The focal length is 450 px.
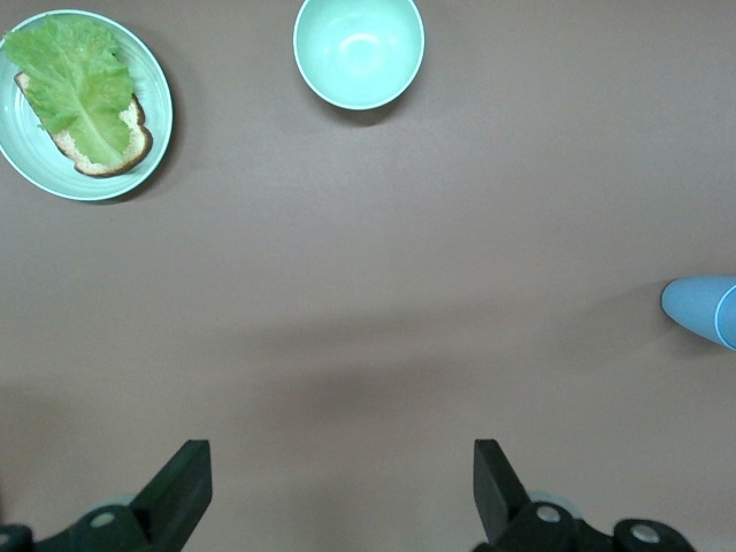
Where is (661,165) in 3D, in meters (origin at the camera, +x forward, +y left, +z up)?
(0.522, -0.343, 0.137)

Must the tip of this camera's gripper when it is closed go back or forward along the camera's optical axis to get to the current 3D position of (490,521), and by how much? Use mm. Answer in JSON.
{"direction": "back", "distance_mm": 37}

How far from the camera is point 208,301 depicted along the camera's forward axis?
0.533 m

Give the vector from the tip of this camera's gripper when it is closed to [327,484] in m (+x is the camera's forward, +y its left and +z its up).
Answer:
(0.410, 0.047, -0.201)

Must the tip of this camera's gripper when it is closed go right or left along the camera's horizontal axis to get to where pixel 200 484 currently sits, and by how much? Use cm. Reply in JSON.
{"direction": "left", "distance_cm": 4.5}

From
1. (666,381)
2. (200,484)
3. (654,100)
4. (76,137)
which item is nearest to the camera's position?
(200,484)

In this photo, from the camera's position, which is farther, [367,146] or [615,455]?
[615,455]

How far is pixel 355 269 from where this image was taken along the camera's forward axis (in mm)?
532

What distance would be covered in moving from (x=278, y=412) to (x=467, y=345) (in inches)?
9.81

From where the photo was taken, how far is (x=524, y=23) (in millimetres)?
493

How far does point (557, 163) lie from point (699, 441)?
0.410 meters

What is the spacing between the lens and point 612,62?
50.2 cm

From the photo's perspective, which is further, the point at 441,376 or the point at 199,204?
the point at 441,376

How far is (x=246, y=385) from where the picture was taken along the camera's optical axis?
0.551 meters

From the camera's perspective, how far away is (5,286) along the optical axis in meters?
0.524

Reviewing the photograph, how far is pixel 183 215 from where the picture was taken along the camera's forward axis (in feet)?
1.695

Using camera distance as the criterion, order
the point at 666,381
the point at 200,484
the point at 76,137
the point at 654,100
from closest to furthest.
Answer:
the point at 200,484
the point at 76,137
the point at 654,100
the point at 666,381

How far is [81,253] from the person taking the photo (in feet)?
1.707

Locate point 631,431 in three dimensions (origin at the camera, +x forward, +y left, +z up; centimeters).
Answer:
(57.3, -33.8, -19.6)

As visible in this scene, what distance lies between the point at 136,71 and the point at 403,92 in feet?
0.968

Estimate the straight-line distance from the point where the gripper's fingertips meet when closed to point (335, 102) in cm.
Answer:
38.7

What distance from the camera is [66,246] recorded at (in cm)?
51.9

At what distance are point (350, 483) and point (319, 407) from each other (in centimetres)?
11.2

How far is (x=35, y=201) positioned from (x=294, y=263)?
1.006 ft

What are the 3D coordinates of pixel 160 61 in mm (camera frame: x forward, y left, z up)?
(490, 234, 244)

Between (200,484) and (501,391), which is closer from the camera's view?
(200,484)

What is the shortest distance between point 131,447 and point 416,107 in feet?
1.786
